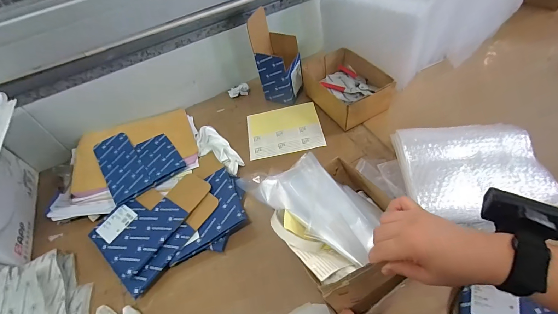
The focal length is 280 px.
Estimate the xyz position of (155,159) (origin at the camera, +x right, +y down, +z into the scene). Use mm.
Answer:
(-303, 6, 693)

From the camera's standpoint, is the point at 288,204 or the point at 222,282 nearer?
the point at 288,204

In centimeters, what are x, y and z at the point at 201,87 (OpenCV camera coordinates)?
(-23.1, -20.6, 83.2)

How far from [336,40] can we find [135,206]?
0.659m

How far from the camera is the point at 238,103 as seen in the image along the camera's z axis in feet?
2.783

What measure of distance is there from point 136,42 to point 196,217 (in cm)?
45.4

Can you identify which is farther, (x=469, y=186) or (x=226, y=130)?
(x=226, y=130)

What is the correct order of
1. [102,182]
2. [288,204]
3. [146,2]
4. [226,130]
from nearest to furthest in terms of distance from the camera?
[288,204] < [146,2] < [102,182] < [226,130]

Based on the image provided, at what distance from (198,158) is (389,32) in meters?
0.563

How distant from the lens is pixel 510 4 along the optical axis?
26.12 inches

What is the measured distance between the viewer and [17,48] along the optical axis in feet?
1.863

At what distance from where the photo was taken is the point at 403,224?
29.6cm

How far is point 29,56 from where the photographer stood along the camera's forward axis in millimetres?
588

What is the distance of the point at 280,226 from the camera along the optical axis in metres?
0.405

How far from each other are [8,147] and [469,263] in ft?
3.133

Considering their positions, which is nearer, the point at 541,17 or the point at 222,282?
the point at 222,282

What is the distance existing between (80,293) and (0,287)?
0.149 meters

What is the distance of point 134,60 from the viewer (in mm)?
709

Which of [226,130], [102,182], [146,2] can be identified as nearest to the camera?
[146,2]

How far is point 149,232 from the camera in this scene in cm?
56.8

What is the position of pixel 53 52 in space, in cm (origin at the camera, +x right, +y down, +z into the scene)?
(-48.3, -22.4, 60.2)

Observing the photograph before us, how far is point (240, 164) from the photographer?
0.678 meters

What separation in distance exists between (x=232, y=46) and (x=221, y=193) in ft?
1.526
